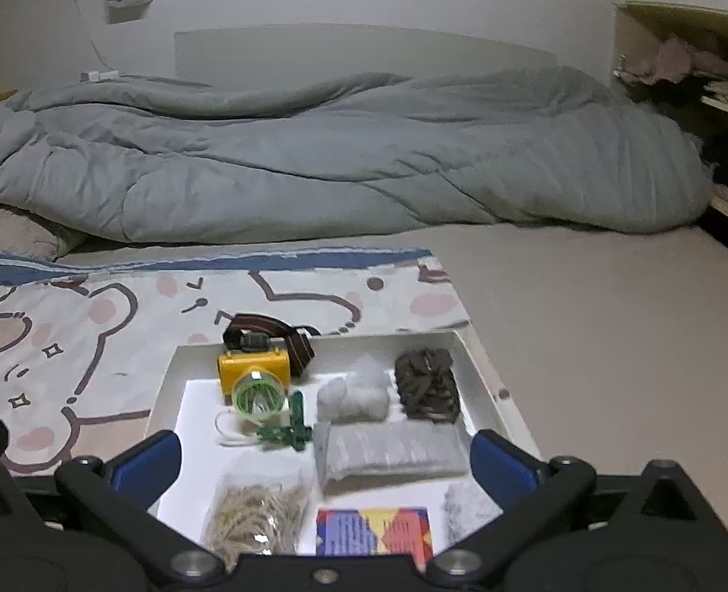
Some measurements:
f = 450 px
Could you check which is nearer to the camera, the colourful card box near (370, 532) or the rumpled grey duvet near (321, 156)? Between the colourful card box near (370, 532) and the rumpled grey duvet near (321, 156), the one closer to the camera is the colourful card box.
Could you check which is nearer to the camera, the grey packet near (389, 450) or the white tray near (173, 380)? Between the grey packet near (389, 450) and the white tray near (173, 380), the one closer to the camera is the grey packet.
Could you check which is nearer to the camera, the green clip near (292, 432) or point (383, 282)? Between the green clip near (292, 432) and point (383, 282), the one closer to the camera is the green clip near (292, 432).
